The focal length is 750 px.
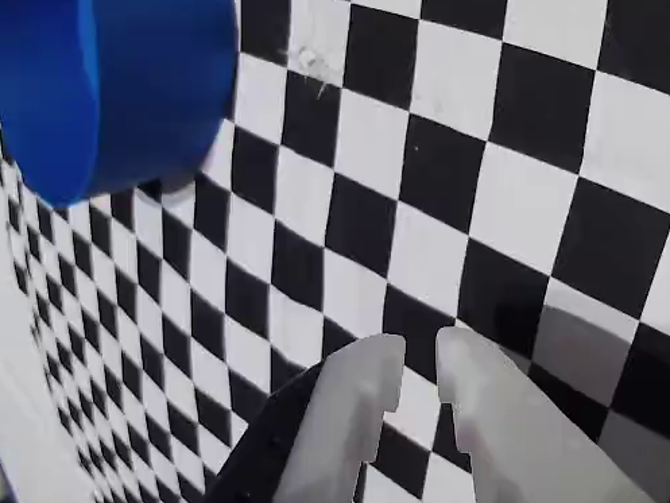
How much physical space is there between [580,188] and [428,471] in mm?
88

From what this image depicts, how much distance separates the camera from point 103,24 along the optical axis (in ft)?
0.51

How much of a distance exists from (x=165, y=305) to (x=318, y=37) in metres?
0.13

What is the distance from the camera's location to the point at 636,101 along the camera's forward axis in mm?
114

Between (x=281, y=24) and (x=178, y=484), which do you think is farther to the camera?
(x=178, y=484)

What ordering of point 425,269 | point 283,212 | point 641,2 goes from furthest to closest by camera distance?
1. point 283,212
2. point 425,269
3. point 641,2

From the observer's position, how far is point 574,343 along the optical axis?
137 millimetres

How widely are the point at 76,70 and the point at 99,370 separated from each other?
149 mm

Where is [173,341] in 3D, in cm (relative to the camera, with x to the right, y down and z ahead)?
(-5.8, 3.3, 25.9)

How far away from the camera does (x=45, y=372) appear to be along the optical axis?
1.357 ft

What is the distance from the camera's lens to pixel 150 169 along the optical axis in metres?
0.20

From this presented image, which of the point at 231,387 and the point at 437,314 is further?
the point at 231,387

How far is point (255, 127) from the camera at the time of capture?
0.19 meters

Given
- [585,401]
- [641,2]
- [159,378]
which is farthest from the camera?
[159,378]

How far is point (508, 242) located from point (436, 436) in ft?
0.19

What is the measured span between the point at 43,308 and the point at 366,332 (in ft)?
0.84

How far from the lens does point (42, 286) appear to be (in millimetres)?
367

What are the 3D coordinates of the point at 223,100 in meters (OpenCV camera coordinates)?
(-0.030, -0.040, 0.195)

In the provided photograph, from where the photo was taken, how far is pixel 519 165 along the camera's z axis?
136 mm

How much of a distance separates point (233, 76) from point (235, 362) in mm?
91

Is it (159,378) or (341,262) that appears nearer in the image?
(341,262)

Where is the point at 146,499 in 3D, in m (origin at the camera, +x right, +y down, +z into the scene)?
(-0.097, 0.127, 0.345)

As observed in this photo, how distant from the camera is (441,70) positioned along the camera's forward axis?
142mm
